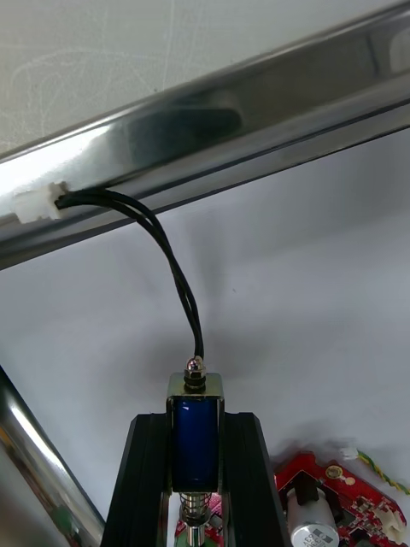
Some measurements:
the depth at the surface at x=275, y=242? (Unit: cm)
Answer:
Roughly 10.0 centimetres.
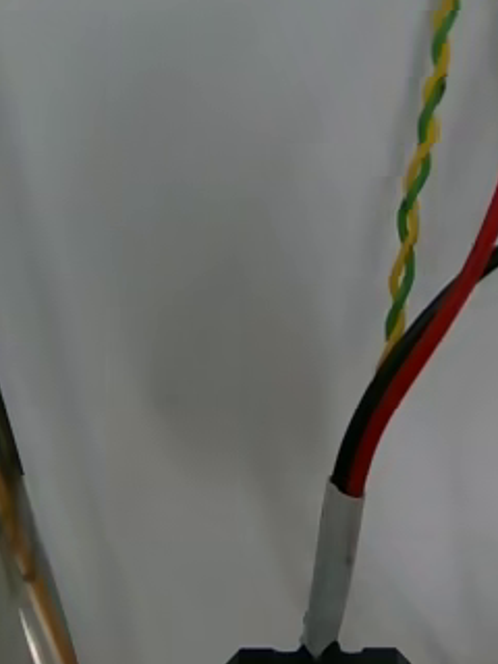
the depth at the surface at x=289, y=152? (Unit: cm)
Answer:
Roughly 10.3 centimetres.
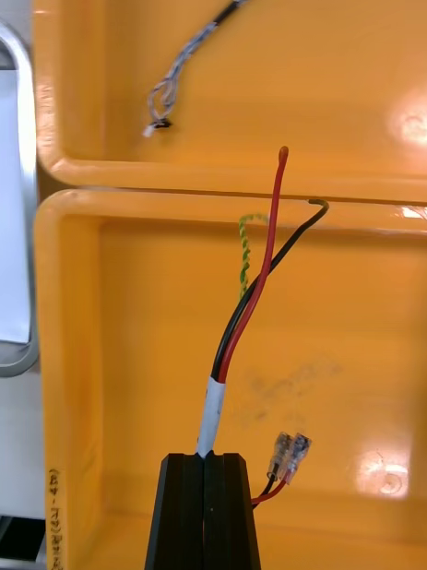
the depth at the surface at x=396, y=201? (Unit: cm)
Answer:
Roughly 21.3 centimetres.
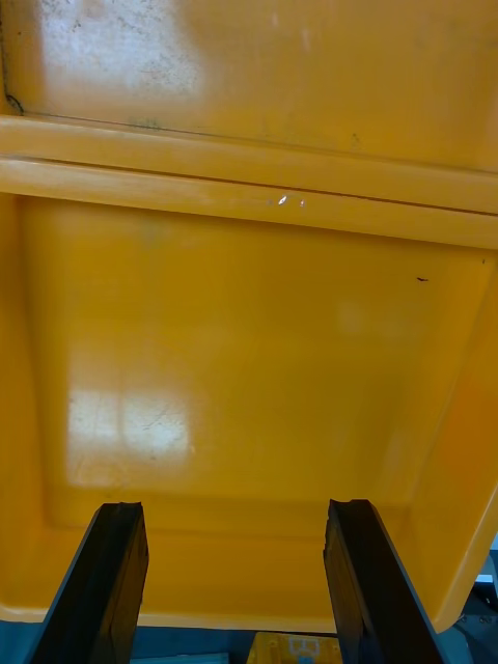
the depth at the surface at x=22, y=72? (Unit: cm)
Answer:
Roughly 21.7 centimetres.
